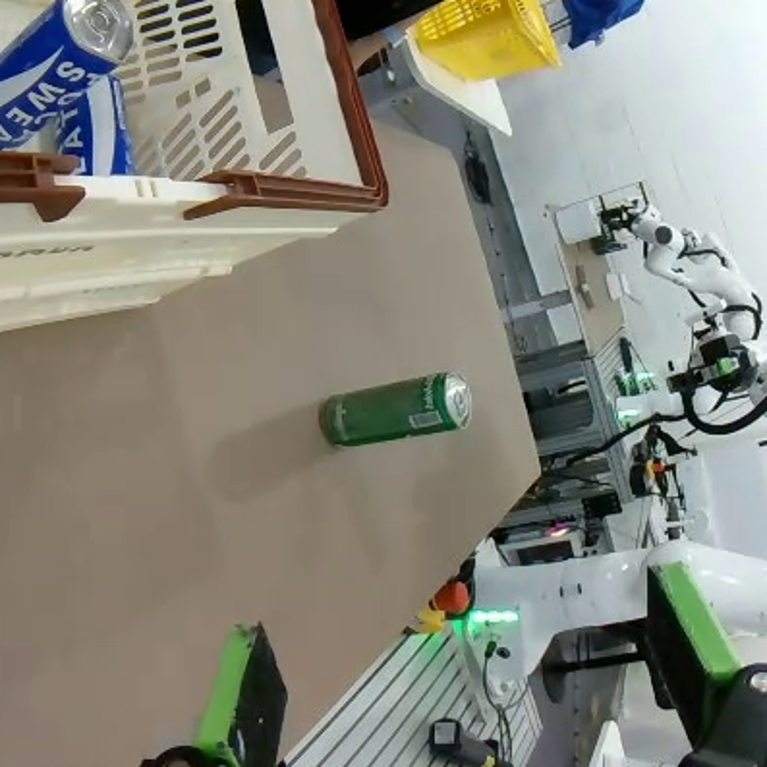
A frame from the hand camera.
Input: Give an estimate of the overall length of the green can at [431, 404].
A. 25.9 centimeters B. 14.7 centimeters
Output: B. 14.7 centimeters
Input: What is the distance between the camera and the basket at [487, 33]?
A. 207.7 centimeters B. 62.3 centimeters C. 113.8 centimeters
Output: C. 113.8 centimeters
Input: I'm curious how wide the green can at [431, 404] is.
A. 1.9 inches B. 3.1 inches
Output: A. 1.9 inches
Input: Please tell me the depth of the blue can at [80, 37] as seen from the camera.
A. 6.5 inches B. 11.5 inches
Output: B. 11.5 inches
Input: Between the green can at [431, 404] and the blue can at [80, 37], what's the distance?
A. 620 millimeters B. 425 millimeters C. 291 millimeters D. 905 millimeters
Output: B. 425 millimeters
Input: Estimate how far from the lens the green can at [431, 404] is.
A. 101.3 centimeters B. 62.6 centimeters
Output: B. 62.6 centimeters
